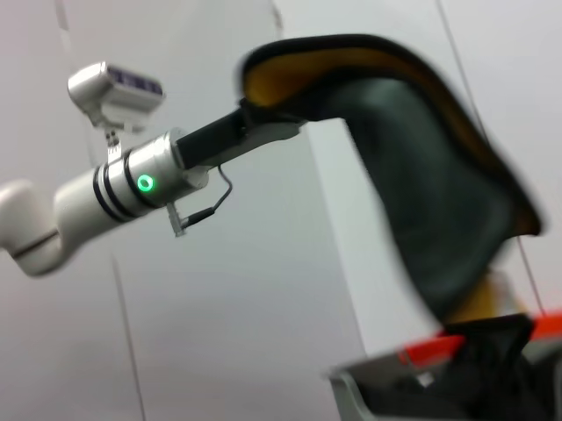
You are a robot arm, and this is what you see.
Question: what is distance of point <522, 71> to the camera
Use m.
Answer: approx. 0.637 metres

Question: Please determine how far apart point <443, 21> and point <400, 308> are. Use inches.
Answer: approx. 16.7 inches

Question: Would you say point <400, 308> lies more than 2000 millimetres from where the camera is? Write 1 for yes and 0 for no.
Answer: 0

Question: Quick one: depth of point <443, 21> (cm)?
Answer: approx. 73.1 centimetres

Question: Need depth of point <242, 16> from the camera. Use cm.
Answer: approx. 99.1 centimetres

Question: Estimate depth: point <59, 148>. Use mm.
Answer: approx. 790 millimetres

